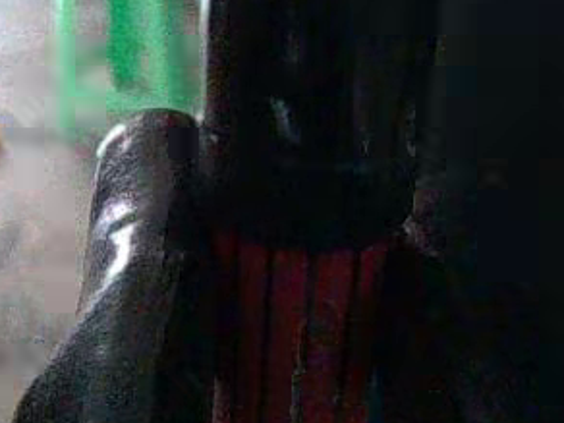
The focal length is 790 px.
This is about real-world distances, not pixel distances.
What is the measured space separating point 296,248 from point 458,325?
0.057ft

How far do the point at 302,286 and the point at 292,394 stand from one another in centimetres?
1.6

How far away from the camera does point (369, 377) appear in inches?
3.70

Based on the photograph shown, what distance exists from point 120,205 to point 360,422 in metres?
0.040

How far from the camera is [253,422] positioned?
0.094m

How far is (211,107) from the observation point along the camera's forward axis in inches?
3.08

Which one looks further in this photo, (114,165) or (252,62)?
(114,165)

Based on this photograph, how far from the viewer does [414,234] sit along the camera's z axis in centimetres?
8.8

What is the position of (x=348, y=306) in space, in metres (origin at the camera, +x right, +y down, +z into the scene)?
(0.007, 0.010, 0.085)

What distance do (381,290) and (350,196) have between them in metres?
0.015

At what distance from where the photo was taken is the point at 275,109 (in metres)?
0.073

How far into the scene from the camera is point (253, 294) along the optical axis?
84 mm

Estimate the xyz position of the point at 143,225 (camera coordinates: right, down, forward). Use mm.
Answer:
(-14, 1, 80)

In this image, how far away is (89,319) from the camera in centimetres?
6.9

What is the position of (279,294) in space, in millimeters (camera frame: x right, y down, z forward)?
(0, 9, 83)

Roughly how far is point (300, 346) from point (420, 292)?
1.5 cm

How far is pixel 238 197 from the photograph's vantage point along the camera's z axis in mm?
79

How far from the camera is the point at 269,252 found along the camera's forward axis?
0.081 m
